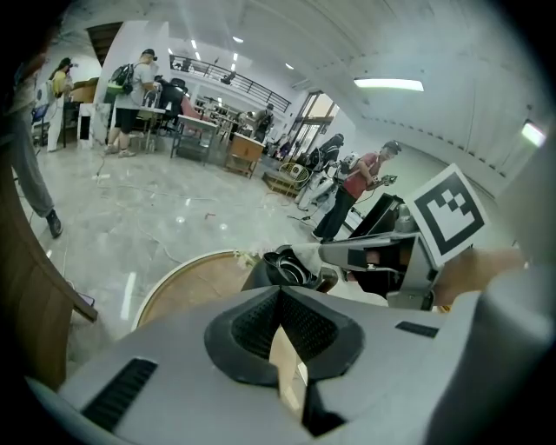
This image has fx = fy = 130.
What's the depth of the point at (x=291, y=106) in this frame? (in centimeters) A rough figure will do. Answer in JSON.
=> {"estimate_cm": 415}
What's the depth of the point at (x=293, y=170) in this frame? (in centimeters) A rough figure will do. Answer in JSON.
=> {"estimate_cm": 352}
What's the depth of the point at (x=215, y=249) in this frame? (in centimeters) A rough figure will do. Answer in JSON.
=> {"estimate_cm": 92}
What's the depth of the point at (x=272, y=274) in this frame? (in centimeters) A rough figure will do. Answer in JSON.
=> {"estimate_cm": 20}
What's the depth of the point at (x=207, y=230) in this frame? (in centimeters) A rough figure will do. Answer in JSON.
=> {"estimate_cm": 101}
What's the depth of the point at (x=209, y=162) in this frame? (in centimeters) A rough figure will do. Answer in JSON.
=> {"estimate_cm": 235}
